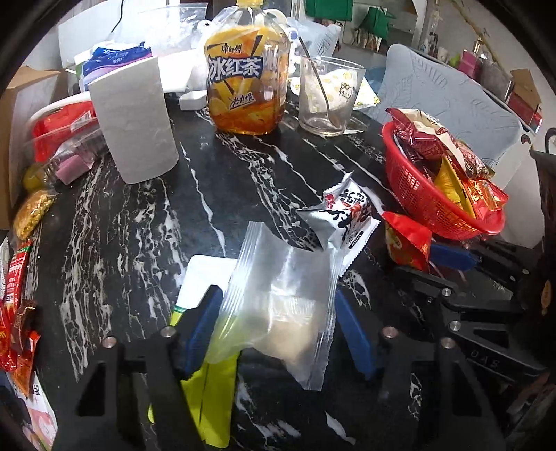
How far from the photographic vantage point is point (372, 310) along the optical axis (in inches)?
5.39

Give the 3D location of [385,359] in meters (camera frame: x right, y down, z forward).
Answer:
(0.040, 0.047, 0.062)

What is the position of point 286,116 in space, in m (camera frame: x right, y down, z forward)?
(0.015, -0.190, 0.304)

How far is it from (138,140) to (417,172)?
10.07 inches

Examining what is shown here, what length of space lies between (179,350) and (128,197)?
0.190 meters

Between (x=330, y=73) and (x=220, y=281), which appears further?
(x=330, y=73)

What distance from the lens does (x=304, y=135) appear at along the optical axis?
269mm

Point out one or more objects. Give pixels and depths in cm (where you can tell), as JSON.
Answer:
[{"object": "clear snack pouch", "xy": [278, 298]}, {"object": "marble worktop", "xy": [139, 222], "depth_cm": 16.8}]

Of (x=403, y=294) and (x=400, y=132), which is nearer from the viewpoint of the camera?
(x=403, y=294)

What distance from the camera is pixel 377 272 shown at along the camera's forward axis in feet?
0.510

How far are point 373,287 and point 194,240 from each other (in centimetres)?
14.5

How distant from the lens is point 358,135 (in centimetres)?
28.9

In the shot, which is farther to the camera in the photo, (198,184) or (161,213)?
(198,184)

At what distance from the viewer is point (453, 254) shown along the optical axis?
13.0cm

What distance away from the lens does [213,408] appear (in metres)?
0.088

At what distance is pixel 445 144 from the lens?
0.472ft

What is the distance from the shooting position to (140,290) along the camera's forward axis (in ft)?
0.436

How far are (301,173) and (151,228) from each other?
15.7 cm
